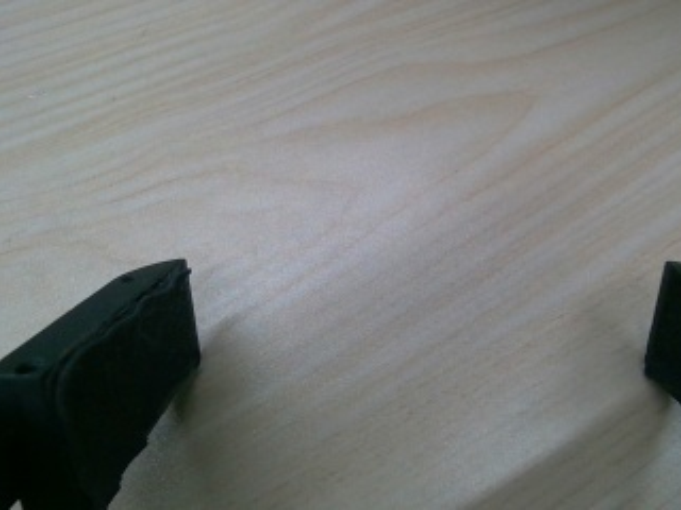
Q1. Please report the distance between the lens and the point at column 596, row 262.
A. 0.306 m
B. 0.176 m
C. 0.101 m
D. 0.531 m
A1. C.

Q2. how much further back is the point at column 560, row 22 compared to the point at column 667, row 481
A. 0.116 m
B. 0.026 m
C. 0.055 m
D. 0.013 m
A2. C.

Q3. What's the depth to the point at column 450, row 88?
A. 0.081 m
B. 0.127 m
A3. B.

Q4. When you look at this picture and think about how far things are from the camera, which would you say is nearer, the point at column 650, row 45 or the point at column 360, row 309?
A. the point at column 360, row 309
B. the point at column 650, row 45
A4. A.

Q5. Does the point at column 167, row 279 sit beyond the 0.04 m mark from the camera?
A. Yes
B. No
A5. A.

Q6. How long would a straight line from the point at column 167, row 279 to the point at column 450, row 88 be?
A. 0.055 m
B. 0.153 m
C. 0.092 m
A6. C.

